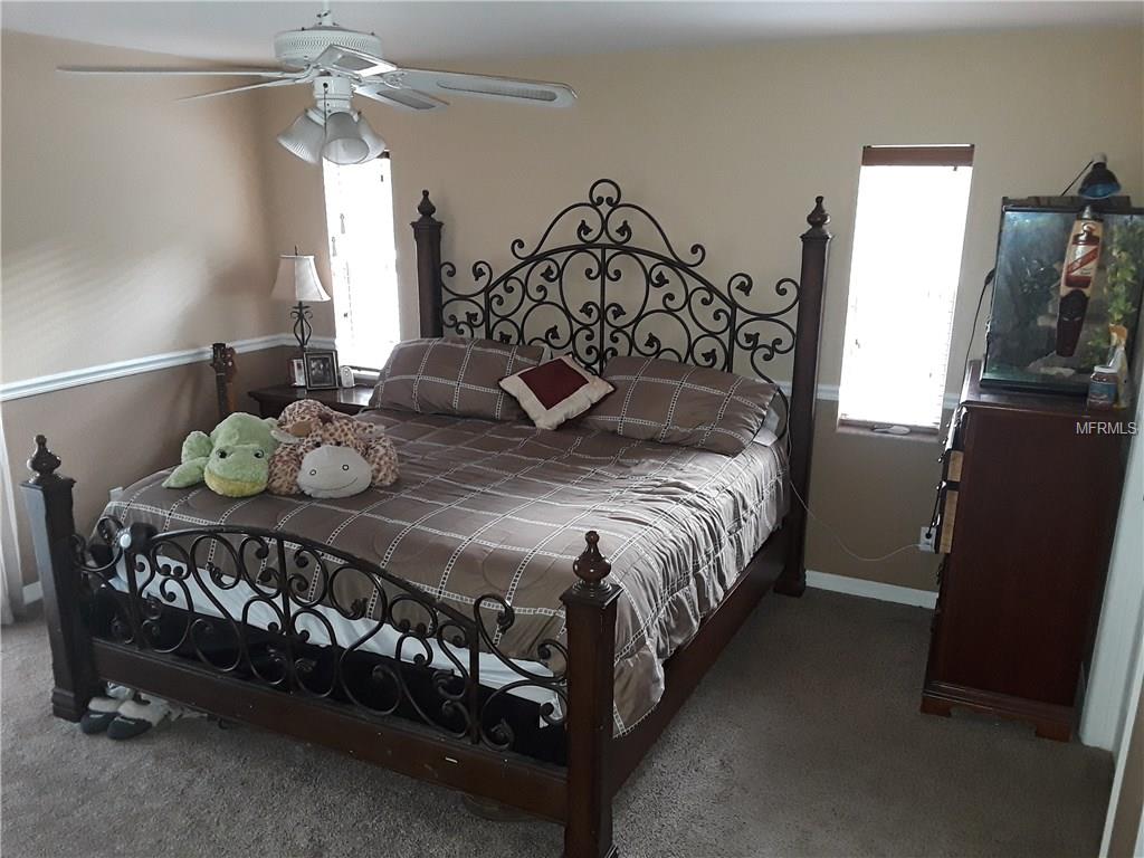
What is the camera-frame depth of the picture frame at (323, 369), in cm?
521.8
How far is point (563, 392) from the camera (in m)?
4.219
